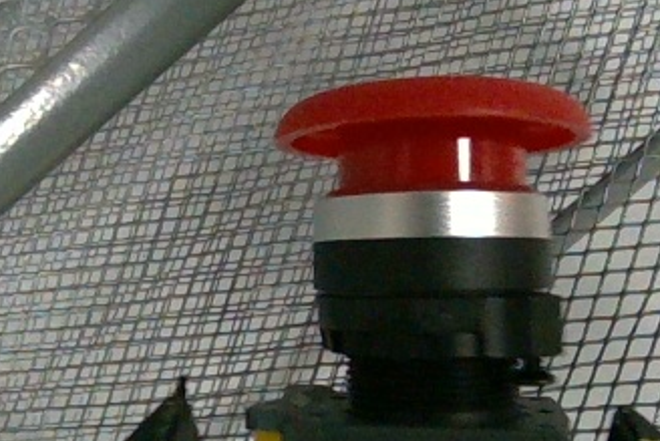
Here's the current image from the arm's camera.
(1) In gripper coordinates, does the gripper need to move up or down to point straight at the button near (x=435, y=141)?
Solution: Up.
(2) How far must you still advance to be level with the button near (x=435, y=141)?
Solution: About 9mm.
